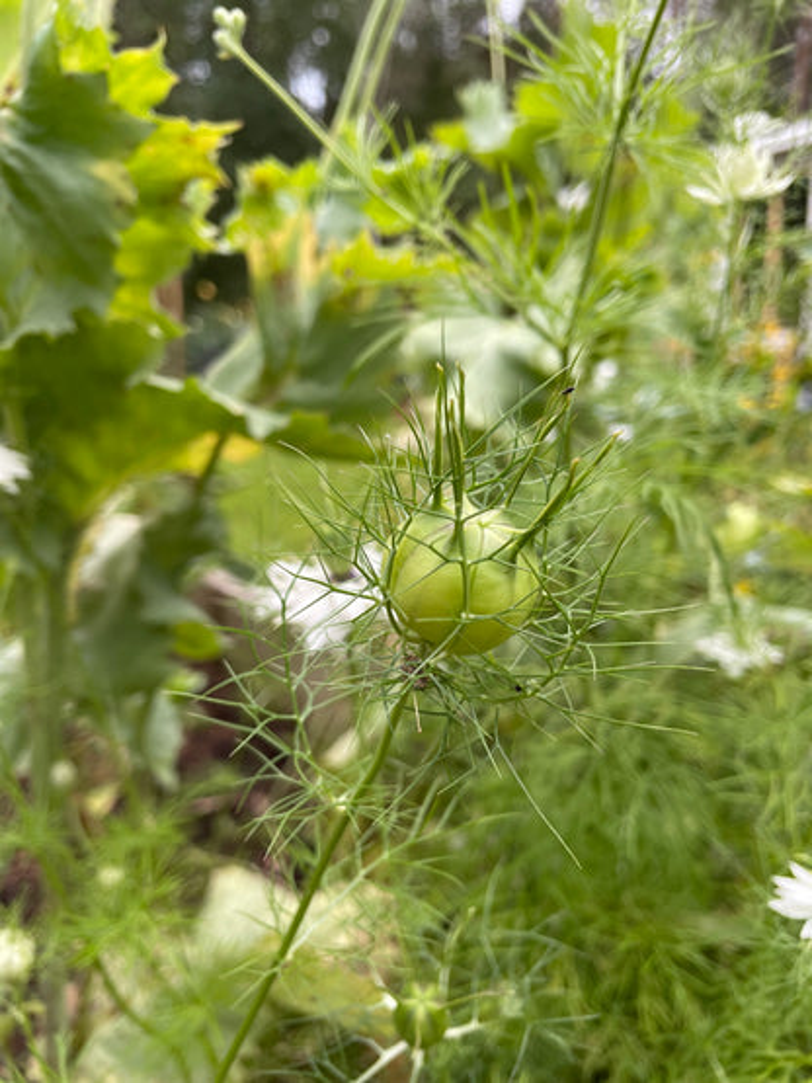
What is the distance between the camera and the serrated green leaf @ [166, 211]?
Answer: Approximately 42.4cm.
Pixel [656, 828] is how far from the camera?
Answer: Approximately 40.0cm.
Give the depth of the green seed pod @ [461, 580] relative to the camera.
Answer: Approximately 23.5cm.
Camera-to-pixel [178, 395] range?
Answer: Approximately 41.0cm.
